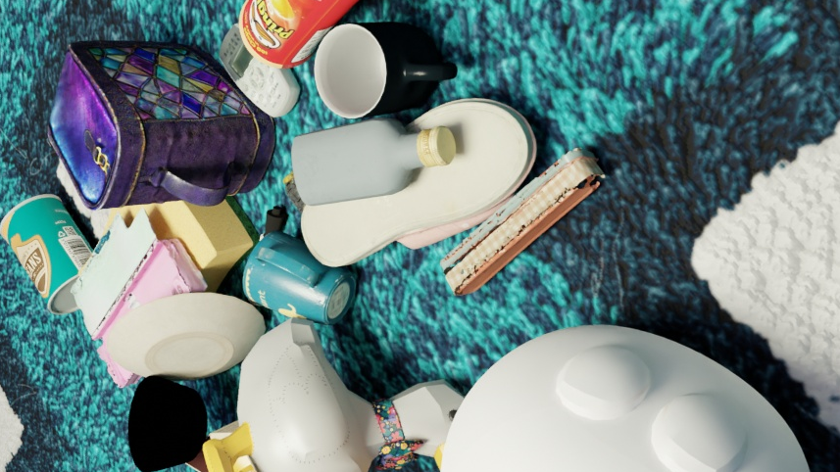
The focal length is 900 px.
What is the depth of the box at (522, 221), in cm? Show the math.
Edge pixels: (447, 284), (595, 158)
Actual size ~ 17.5 cm
Size in pixels = sqrt((595 - 447)**2 + (284 - 158)**2) = 194 px
Distance = focal length * actual size / size in pixels = 900 * 17.5 / 194 = 81.2 cm
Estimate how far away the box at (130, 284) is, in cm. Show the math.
Edge pixels: (181, 243), (98, 354)
Actual size ~ 17.2 cm
Size in pixels = sqrt((181 - 98)**2 + (354 - 243)**2) = 139 px
Distance = focal length * actual size / size in pixels = 900 * 17.2 / 139 = 111.4 cm
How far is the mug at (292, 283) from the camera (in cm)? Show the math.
Edge pixels: (247, 256), (351, 305)
Actual size ~ 12.4 cm
Size in pixels = sqrt((351 - 247)**2 + (305 - 256)**2) = 115 px
Distance = focal length * actual size / size in pixels = 900 * 12.4 / 115 = 97.0 cm
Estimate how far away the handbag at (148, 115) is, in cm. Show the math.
Edge pixels: (48, 125), (275, 125)
Actual size ~ 25.3 cm
Size in pixels = 275 - 48 = 227 px
Distance = focal length * actual size / size in pixels = 900 * 25.3 / 227 = 100.3 cm
